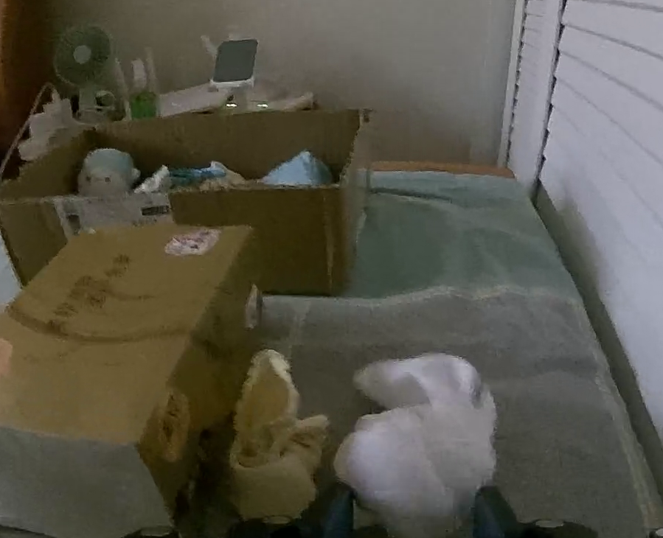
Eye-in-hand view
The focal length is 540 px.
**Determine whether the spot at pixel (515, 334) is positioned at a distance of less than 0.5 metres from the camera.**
yep

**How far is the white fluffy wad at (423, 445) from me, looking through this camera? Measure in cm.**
13.3 centimetres

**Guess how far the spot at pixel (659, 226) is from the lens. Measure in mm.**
224 millimetres

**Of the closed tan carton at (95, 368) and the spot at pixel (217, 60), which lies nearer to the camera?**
the closed tan carton at (95, 368)

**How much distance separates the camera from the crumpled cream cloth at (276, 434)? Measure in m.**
0.166 metres

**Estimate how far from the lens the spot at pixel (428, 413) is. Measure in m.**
0.143 metres

